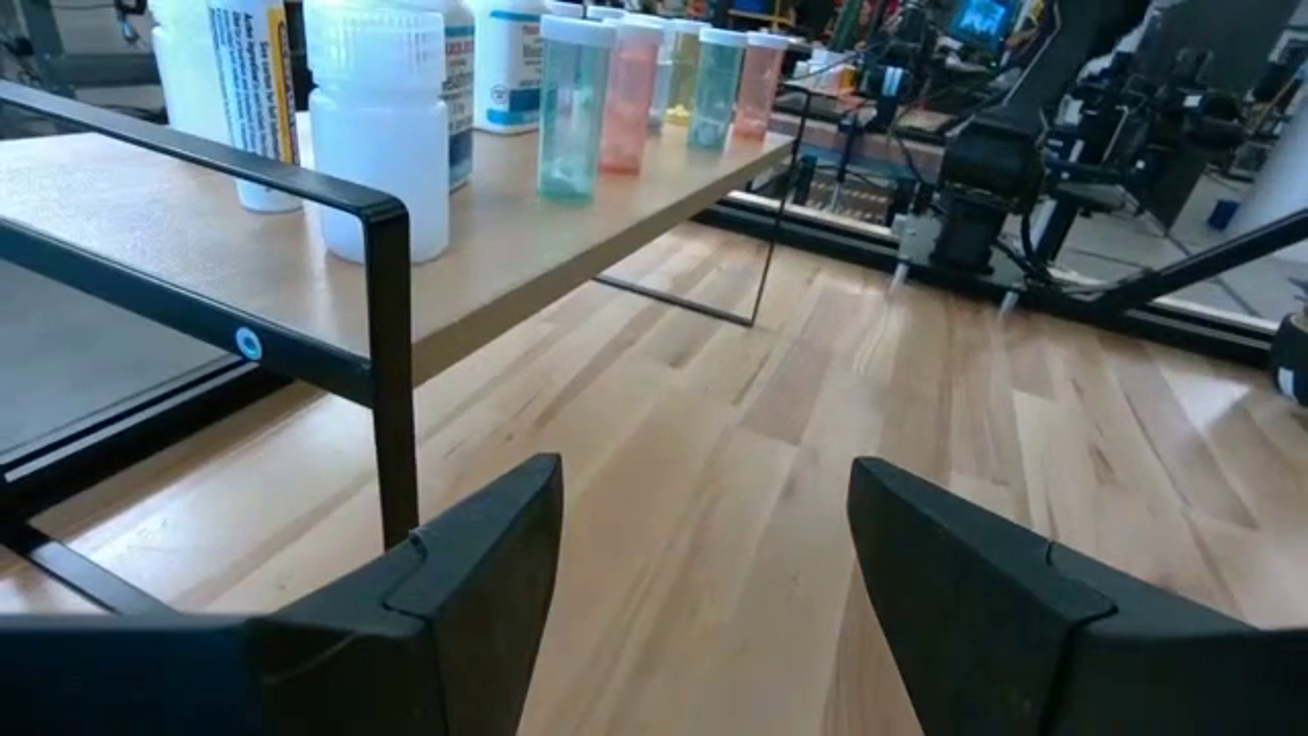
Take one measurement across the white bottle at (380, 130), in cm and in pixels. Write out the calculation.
Actual span ≈ 3.2 cm
Edges: (314, 133), (448, 127)
Span in the image = √((448 − 314)² + (133 − 127)²) = 134 px
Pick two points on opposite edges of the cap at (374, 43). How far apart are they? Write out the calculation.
Actual span ≈ 3.1 cm
Edges: (307, 38), (443, 49)
Span in the image = √((443 − 307)² + (49 − 38)²) = 136 px
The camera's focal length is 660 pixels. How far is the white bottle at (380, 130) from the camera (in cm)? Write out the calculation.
Distance from the camera = focal length × actual span ÷ span in the image = 660 × 3.2 ÷ 134 = 15.8 cm
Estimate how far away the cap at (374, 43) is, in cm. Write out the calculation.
Distance from the camera = focal length × actual span ÷ span in the image = 660 × 3.1 ÷ 136 = 15.0 cm
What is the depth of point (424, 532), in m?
0.076
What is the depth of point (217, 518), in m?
0.281
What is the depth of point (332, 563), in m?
0.270
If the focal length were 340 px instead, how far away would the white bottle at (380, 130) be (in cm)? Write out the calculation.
Distance from the camera = focal length × actual span ÷ span in the image = 340 × 3.2 ÷ 134 = 8.1 cm
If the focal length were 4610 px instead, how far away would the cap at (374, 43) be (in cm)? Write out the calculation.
Distance from the camera = focal length × actual span ÷ span in the image = 4610 × 3.1 ÷ 136 = 105.1 cm
